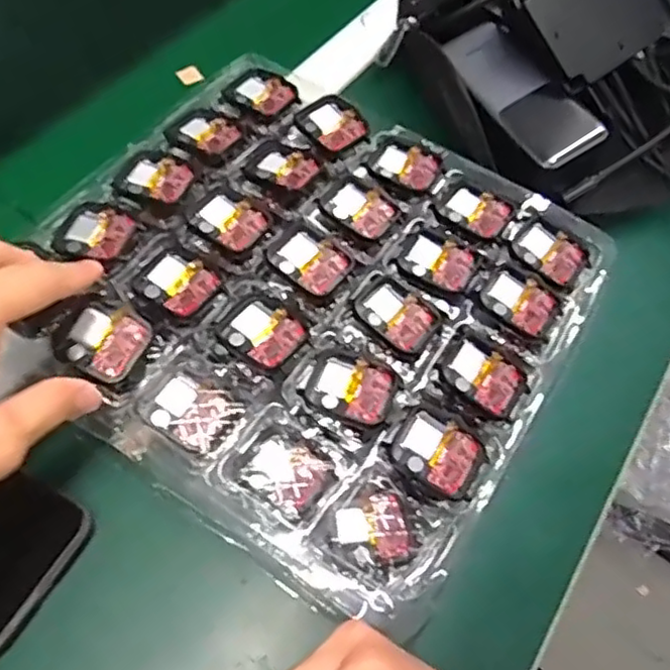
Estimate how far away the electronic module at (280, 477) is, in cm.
32.4
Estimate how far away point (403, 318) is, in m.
0.354
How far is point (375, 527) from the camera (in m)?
0.306
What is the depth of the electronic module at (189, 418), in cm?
33.1
